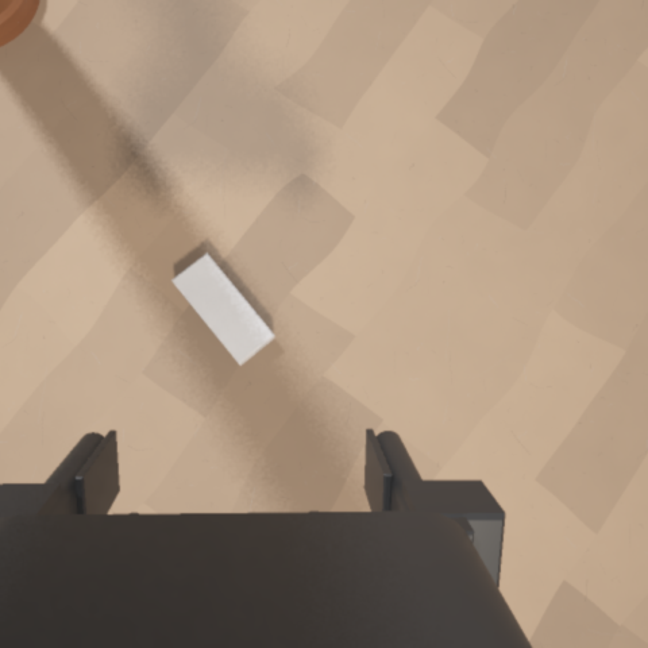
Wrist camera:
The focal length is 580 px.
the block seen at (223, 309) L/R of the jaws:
left
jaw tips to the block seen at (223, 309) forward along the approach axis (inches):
7.3
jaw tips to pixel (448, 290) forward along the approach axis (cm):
21.3
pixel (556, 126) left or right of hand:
right
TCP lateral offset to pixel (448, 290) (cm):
right 12.1
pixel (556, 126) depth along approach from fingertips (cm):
25.3
